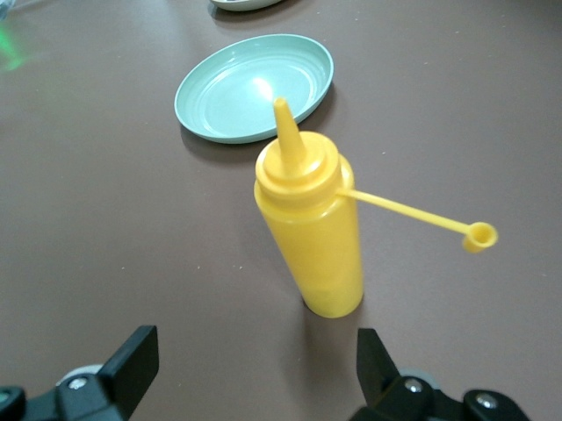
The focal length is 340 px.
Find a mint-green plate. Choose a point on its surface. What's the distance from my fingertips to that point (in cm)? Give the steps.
Where the fingertips would meet: pixel (260, 335), depth ≈ 16.4 cm
Mint-green plate: pixel (223, 103), depth ≈ 42.8 cm
Forward = object depth − fingertip depth = 42.8 − 16.4 = 26.4 cm
Right of the fingertips ≈ -6.4 cm
Down from the fingertips ≈ -19.7 cm
Straight-line distance = √(forward² + right² + down²) = √(26.4² + (-6.4)² + (-19.7)²) = 33.6 cm
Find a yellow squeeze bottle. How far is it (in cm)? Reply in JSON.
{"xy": [303, 171], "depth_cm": 13.9}
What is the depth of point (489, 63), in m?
0.373
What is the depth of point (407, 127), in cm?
34.6
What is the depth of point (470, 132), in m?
0.325
